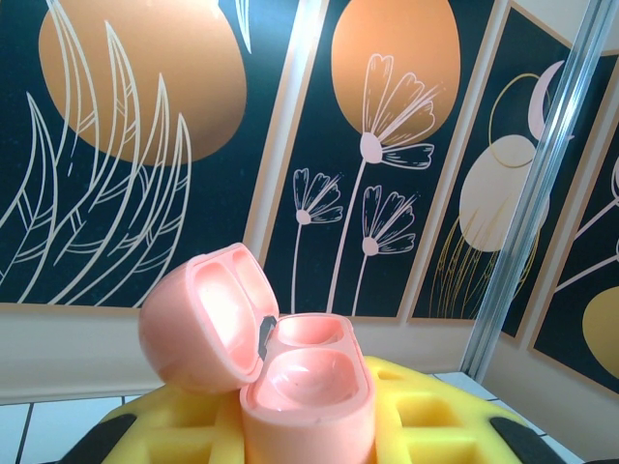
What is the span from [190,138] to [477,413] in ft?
1.610

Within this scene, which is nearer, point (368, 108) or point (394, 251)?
point (368, 108)

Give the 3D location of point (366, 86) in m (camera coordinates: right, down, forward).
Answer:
(0.091, -0.229, 0.591)

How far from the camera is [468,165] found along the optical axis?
2.429 ft

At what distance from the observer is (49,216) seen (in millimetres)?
448

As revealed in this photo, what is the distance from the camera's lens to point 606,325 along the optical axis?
700mm

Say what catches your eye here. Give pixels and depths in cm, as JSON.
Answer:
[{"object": "coral-pink case", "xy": [308, 387], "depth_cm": 7.0}]

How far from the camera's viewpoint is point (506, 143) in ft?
2.535

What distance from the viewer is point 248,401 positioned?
0.205 feet

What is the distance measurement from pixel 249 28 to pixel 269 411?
1.728 ft

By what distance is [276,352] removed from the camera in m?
0.076

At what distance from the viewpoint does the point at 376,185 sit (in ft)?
2.138

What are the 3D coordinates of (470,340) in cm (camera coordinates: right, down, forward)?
(38.3, 25.1, 89.5)

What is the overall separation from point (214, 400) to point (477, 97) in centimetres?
76.7

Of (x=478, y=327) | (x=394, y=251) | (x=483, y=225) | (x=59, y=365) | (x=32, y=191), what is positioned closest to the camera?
(x=32, y=191)

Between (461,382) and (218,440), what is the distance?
2.834 ft

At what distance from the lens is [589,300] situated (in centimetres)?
73.0

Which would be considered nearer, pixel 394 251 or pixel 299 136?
pixel 299 136
